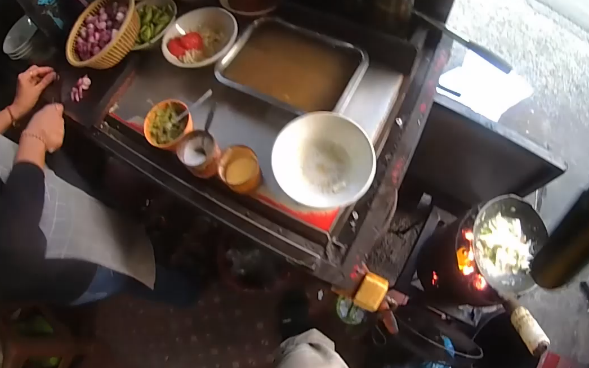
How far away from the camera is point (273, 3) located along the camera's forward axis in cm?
63.2

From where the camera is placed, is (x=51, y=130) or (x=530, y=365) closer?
(x=51, y=130)

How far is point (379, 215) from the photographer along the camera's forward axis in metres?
0.535

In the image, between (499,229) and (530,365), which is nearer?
(499,229)

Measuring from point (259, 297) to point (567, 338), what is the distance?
141.2cm

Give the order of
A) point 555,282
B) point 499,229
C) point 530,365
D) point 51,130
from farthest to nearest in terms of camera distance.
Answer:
point 530,365 > point 499,229 > point 51,130 > point 555,282

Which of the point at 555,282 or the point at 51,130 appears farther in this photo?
the point at 51,130

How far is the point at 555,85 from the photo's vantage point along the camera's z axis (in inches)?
60.38

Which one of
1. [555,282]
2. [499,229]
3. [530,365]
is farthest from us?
[530,365]

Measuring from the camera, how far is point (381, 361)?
36.54 inches

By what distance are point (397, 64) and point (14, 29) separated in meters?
1.061

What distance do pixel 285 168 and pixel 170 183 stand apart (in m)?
0.203

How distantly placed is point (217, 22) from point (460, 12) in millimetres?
1734

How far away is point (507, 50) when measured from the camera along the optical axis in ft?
5.299

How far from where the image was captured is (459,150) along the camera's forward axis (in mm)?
1199

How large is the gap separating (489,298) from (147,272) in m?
0.834

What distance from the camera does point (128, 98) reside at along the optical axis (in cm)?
65.9

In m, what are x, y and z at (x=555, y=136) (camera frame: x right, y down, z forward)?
(1.418, -0.231, 1.480)

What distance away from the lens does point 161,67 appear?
65.4 cm

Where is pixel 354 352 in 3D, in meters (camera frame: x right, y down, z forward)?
(0.202, 0.596, 1.104)

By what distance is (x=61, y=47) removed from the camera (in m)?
0.667

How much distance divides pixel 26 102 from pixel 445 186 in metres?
1.410

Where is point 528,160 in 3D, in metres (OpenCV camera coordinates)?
(0.711, -0.062, 0.880)
